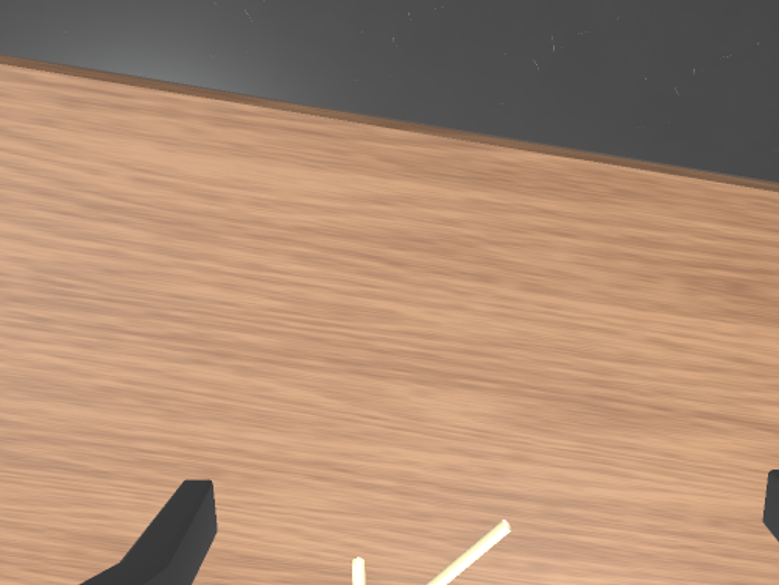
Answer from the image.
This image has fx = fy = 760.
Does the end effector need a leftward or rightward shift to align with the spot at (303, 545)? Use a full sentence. From the hand's current position, the spot at (303, 545) is to the left.
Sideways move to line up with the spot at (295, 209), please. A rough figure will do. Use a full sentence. The left/right displacement of the spot at (295, 209) relative to the tool tip is 5 centimeters left.
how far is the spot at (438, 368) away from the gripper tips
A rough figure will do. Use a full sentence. The separation between the fingertips and the spot at (438, 368) measures 9 centimeters.
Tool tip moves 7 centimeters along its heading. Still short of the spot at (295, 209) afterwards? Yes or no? yes
